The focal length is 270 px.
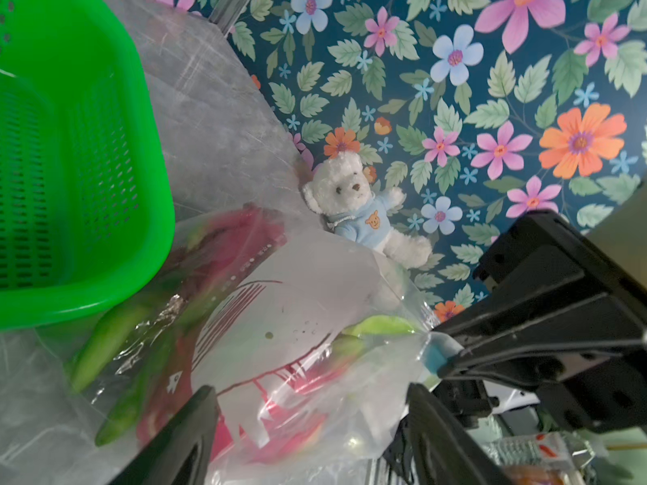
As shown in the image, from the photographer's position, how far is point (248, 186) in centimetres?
43.2

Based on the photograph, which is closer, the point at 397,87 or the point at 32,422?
the point at 32,422

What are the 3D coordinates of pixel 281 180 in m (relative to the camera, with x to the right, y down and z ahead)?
(-0.083, -0.112, 0.517)

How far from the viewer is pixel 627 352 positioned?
0.366 feet

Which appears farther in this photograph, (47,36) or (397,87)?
(397,87)

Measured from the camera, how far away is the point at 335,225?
559 mm

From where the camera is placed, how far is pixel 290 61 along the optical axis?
618 millimetres

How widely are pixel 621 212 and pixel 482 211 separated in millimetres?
538

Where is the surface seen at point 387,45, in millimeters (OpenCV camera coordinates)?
(128, -371, 549)

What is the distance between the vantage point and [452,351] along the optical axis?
12.6 centimetres

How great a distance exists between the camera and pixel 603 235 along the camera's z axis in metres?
0.14

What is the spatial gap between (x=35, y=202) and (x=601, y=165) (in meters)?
0.83

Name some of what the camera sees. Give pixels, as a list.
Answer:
- bag (299, 303)

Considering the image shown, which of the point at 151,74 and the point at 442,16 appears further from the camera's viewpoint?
the point at 442,16

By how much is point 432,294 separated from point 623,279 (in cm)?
66.4

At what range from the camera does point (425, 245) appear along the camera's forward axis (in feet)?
2.05

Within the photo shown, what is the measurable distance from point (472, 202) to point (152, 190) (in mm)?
633

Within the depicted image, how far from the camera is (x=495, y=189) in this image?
1.962ft
